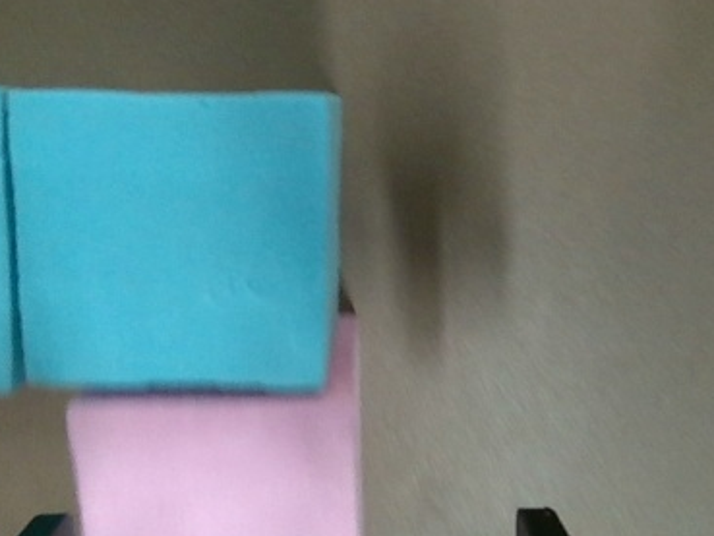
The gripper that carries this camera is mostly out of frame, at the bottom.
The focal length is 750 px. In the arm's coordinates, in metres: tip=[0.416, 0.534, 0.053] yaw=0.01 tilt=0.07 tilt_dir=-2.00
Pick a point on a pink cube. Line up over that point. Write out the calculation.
Pink cube: pixel (219, 525)
Spot straight below the gripper: (297, 519)
Gap right in the picture ≈ -0.016 m
Gap up in the picture ≈ 0.002 m
Picture right, in the arm's axes = (cos(yaw), sin(yaw)) = (cos(0.01), sin(0.01)) = (1.000, 0.010)
Picture up, in the arm's axes = (-sin(yaw), cos(yaw)) = (-0.010, 1.000)
Move = gap right × picture right + gap up × picture up = -0.016 × (1.000, 0.010) + 0.002 × (-0.010, 1.000) = (-0.016, 0.002) m
Goal = tip + move = (0.416, 0.534) + (-0.016, 0.002) = (0.400, 0.536) m
Length of the move = √((-0.016)² + 0.002²) = 0.016 m
Already lined up (within 0.02 m)? 0.016 < 0.02, so yes
